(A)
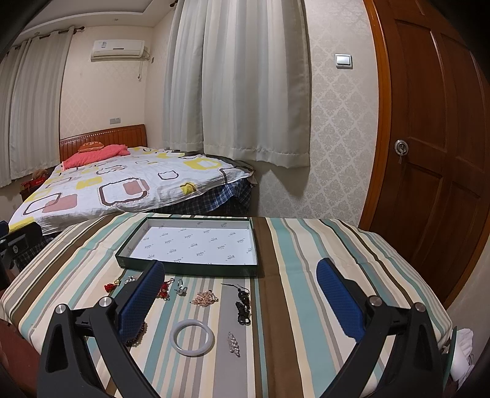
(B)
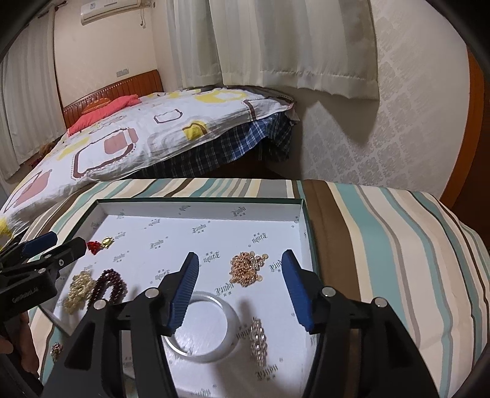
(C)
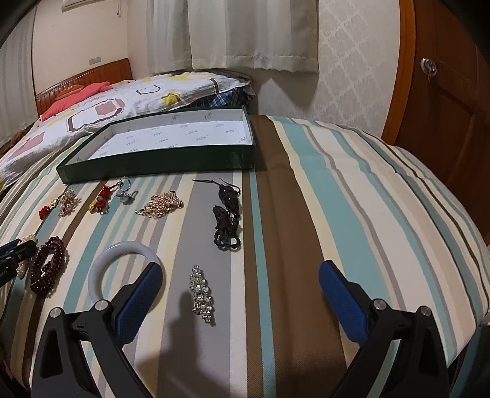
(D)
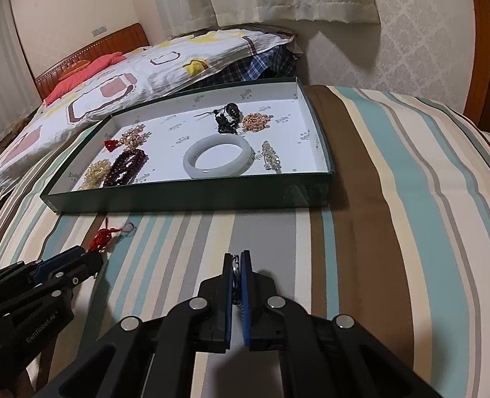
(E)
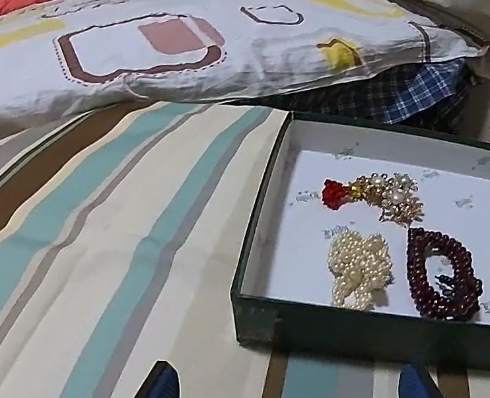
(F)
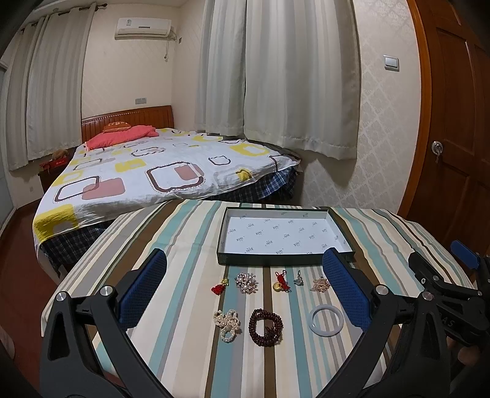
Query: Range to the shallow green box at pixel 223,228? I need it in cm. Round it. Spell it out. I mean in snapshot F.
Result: Fifty-one centimetres
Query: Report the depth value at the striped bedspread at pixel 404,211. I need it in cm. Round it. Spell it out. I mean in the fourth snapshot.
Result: Fourteen centimetres
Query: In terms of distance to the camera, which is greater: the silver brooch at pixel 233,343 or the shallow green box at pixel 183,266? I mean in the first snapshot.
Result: The shallow green box
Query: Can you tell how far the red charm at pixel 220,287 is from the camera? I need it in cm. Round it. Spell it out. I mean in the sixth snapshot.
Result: Thirty-four centimetres
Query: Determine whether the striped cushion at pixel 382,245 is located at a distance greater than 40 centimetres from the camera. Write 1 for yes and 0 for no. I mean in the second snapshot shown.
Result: 0
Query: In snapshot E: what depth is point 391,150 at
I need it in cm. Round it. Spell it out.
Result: Thirty-three centimetres
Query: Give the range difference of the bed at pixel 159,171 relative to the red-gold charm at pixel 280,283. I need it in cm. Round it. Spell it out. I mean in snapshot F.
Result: Forty-eight centimetres
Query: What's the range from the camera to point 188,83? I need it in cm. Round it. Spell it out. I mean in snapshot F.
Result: Two hundred seven centimetres
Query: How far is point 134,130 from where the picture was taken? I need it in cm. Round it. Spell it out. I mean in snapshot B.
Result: Fifty-eight centimetres
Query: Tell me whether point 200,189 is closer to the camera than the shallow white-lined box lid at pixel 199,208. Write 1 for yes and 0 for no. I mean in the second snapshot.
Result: 0
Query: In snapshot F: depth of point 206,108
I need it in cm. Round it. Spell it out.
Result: One hundred sixty-three centimetres
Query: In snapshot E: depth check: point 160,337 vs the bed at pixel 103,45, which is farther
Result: The bed at pixel 103,45
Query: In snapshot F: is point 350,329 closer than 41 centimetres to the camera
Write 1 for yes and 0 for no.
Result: 1
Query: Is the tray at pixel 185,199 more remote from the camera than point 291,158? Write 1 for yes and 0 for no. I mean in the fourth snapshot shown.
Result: 0
